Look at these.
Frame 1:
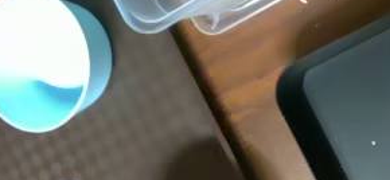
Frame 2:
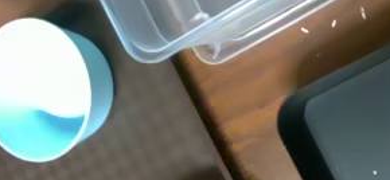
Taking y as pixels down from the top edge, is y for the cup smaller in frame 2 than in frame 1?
no
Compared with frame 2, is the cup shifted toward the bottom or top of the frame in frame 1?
top
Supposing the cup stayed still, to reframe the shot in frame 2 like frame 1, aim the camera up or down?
down
